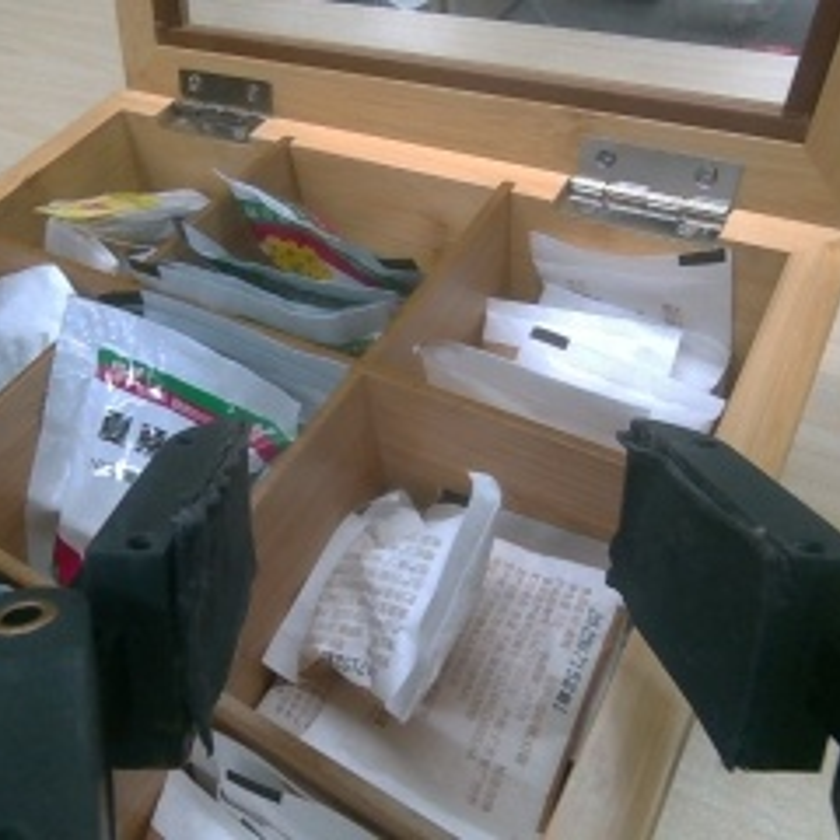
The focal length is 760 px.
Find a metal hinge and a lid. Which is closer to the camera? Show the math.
Metal hinge: pixel (652, 190), depth ≈ 18.3 cm
Lid: pixel (425, 75), depth ≈ 20.3 cm
Comparison: 18.3 < 20.3
Closer: metal hinge
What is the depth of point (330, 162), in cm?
21.6
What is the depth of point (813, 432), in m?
0.221
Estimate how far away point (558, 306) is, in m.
0.201
